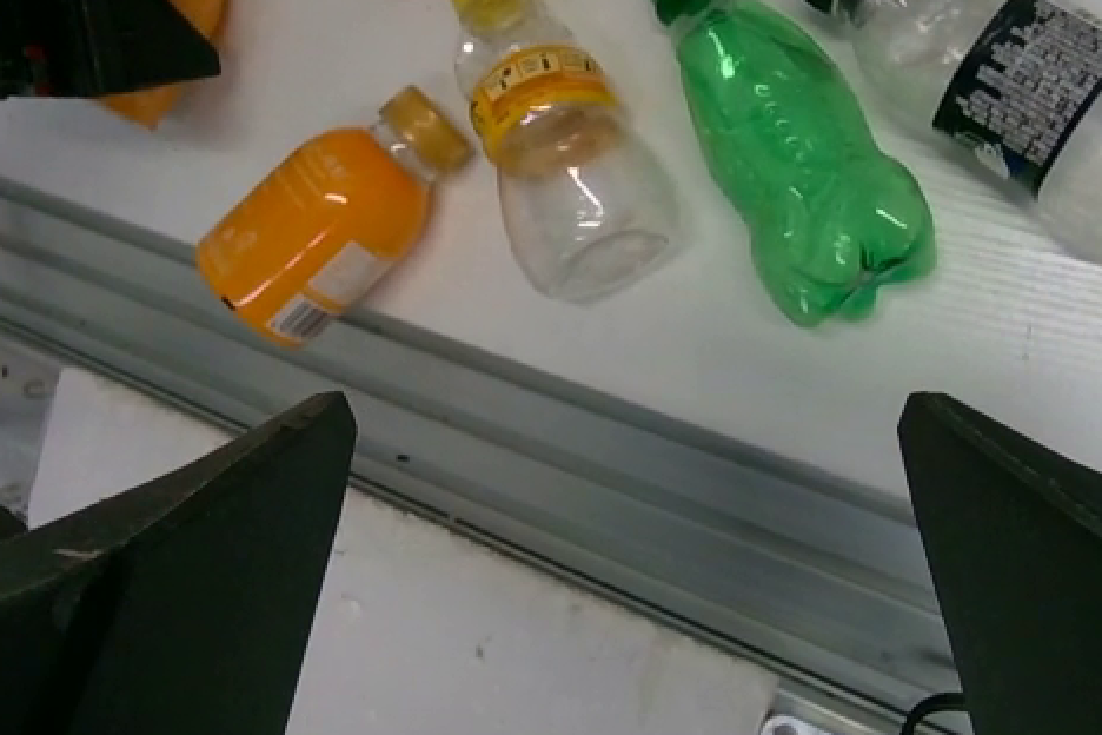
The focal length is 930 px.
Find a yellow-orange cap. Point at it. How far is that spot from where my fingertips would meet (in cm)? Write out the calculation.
Where the fingertips would meet: pixel (623, 413), depth ≈ 14.9 cm
Yellow-orange cap: pixel (413, 109), depth ≈ 38.5 cm
Ahead = object depth − fingertip depth = 38.5 − 14.9 = 23.6 cm
Right of the fingertips ≈ -9.0 cm
Down from the fingertips ≈ -8.9 cm
Straight-line distance = √(ahead² + right² + down²) = √(23.6² + (-9.0)² + (-8.9)²) = 26.8 cm
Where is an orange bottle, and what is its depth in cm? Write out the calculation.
Position in the image: (337, 213)
Edges: (235, 313), (441, 116)
Apparent span = √((441 − 235)² + (313 − 116)²) = 285 px
Actual span ≈ 11.5 cm
Distance = focal length × actual span ÷ apparent span = 930 × 11.5 ÷ 285 = 37.5 cm
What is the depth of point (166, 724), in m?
0.092
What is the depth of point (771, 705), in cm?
34.8
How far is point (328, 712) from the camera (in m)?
0.424
